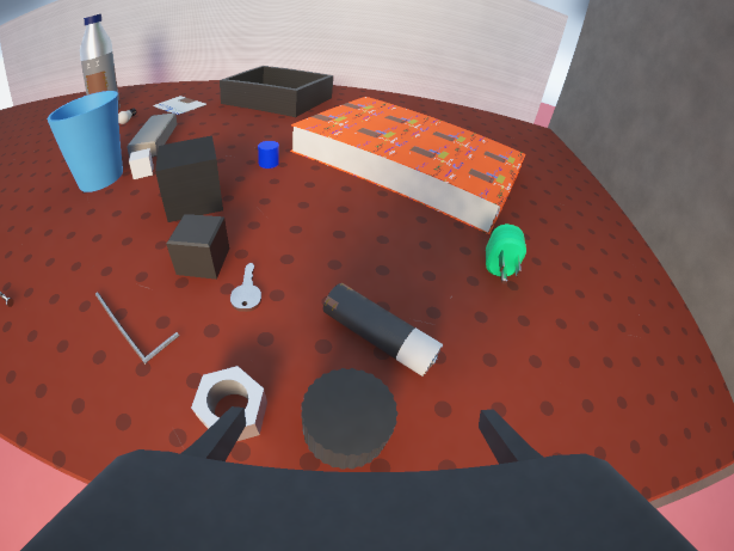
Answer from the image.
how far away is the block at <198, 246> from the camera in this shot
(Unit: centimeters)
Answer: 20.1 cm
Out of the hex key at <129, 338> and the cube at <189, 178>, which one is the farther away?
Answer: The cube
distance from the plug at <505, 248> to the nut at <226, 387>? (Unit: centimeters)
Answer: 20.2 cm
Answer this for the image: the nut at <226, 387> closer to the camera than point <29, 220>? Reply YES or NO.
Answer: YES
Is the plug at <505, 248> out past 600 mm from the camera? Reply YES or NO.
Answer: NO
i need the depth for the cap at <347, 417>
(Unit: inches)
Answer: 5.7 in
